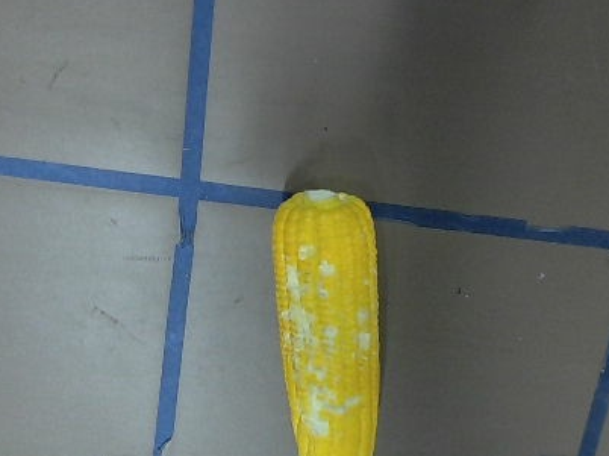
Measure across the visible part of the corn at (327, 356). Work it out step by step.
Real size ≈ 4.6 cm
Edges: (282, 360), (377, 353)
Size in the image = √((377 − 282)² + (360 − 353)²) = 95 px
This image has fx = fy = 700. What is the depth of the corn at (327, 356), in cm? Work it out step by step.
Depth = focal length × real size ÷ size in the image = 700 × 4.6 ÷ 95 = 33.9 cm
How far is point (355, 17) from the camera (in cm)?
33.6
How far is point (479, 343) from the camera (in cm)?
38.0
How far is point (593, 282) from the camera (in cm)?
37.0
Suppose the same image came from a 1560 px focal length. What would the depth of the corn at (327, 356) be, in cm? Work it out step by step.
Depth = focal length × real size ÷ size in the image = 1560 × 4.6 ÷ 95 = 75.5 cm
